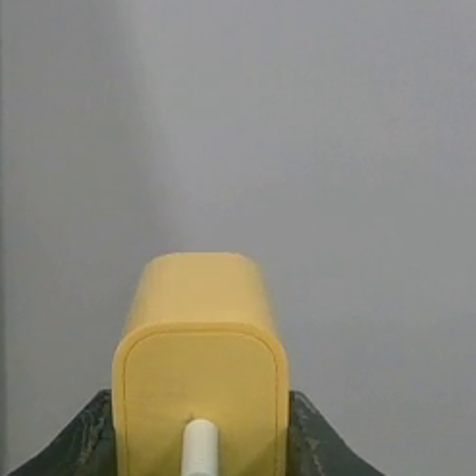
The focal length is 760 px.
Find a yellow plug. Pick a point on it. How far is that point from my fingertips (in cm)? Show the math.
Where the fingertips would meet: pixel (203, 408), depth ~ 14.9 cm
Yellow plug: pixel (199, 353), depth ~ 11.7 cm
Ahead = object depth - fingertip depth = 11.7 - 14.9 = -3.2 cm
Right of the fingertips ~ -0.1 cm
Down from the fingertips ~ -1.3 cm
Straight-line distance = sqrt(ahead**2 + right**2 + down**2) = sqrt((-3.2)**2 + (-0.1)**2 + (-1.3)**2) = 3.5 cm
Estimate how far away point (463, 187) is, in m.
0.420
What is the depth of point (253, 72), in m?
0.446
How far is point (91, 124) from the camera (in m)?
0.512
